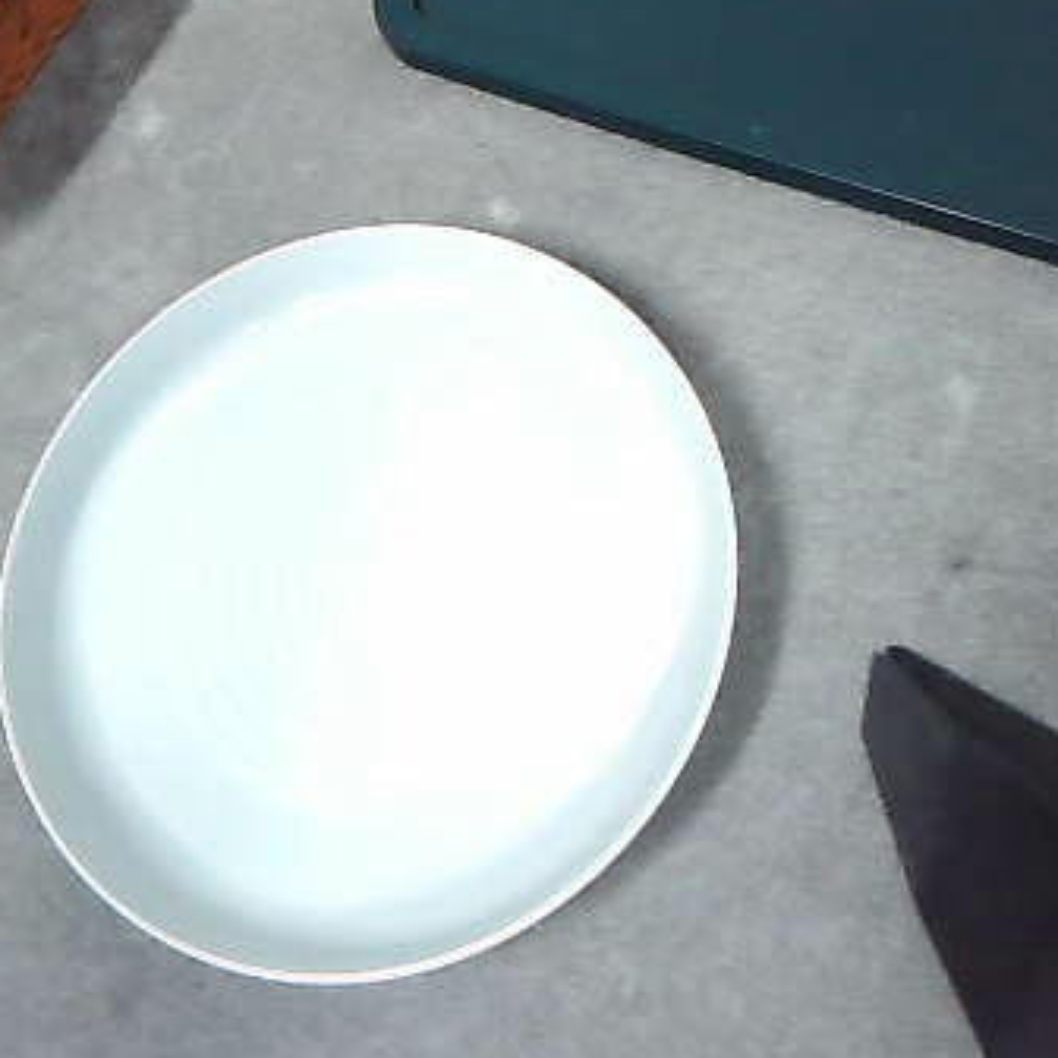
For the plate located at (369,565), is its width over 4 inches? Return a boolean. true
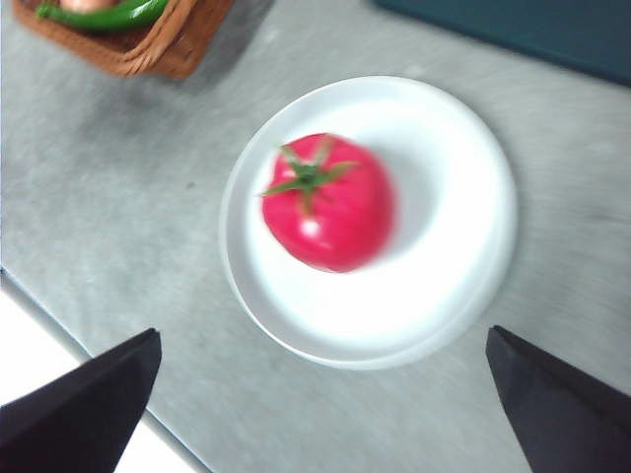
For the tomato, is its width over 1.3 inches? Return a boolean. true
